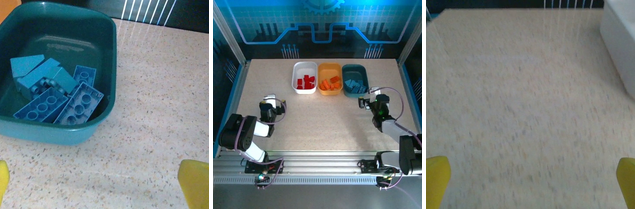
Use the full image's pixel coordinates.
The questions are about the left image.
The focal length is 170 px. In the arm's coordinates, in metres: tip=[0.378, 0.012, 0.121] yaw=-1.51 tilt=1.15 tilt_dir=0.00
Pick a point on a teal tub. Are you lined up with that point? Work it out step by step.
Teal tub: at (110, 64)
Going straight down, the gripper lands at: (80, 205)
Error right in the image ≈ 0.032 m
Error up in the image ≈ 0.161 m
Image right, in the arm's axes = (cos(yaw), sin(yaw)) = (cos(-1.51), sin(-1.51)) = (0.061, -0.998)
Image up, in the arm's axes = (-sin(yaw), cos(yaw)) = (0.998, 0.061)
Move = error right · image right + error up · image up = 0.032 · (0.061, -0.998) + 0.161 · (0.998, 0.061) = (0.163, -0.022) m
Target = tip + move = (0.378, 0.012) + (0.163, -0.022) = (0.541, -0.010) m
Distance to move = √(0.163² + (-0.022)²) = 0.164 m
Lined up (within 0.02 m)? 0.164 ≥ 0.02, so no
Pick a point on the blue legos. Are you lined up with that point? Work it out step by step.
Blue legos: at (54, 92)
Going straight down, the gripper lands at: (80, 205)
Error right in the image ≈ -0.040 m
Error up in the image ≈ 0.129 m
Image right, in the arm's axes = (cos(yaw), sin(yaw)) = (cos(-1.51), sin(-1.51)) = (0.061, -0.998)
Image up, in the arm's axes = (-sin(yaw), cos(yaw)) = (0.998, 0.061)
Move = error right · image right + error up · image up = -0.040 · (0.061, -0.998) + 0.129 · (0.998, 0.061) = (0.126, 0.048) m
Target = tip + move = (0.378, 0.012) + (0.126, 0.048) = (0.504, 0.060) m
Distance to move = √(0.126² + 0.048²) = 0.135 m
Lined up (within 0.02 m)? 0.135 ≥ 0.02, so no
